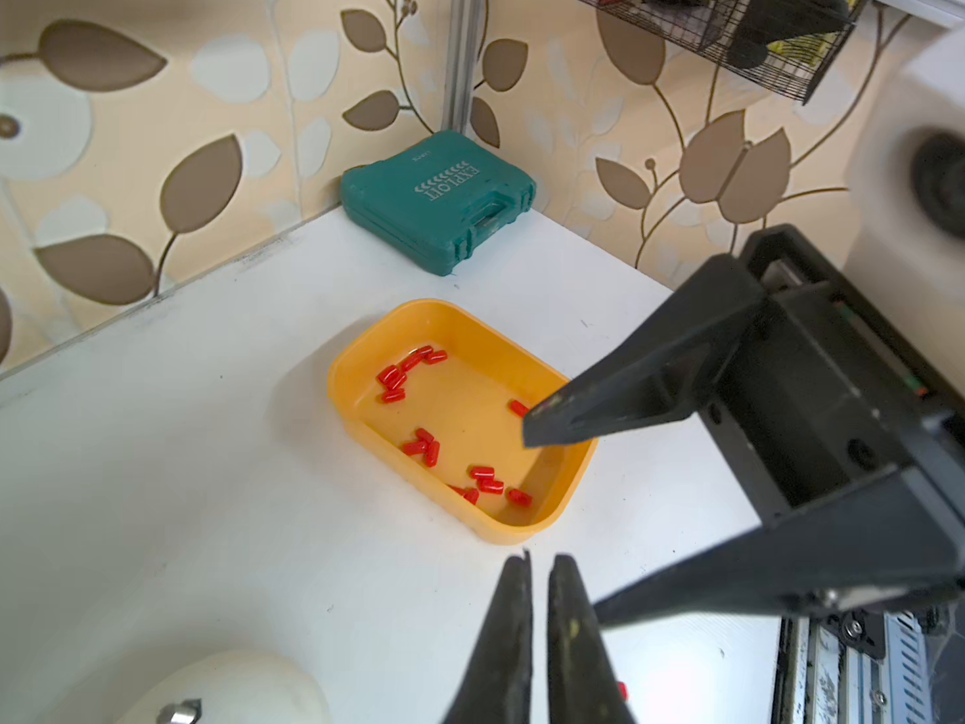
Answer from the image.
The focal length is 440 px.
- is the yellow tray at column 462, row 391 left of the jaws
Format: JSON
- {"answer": true}
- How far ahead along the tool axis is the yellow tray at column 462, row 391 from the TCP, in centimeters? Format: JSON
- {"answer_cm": 34.2}
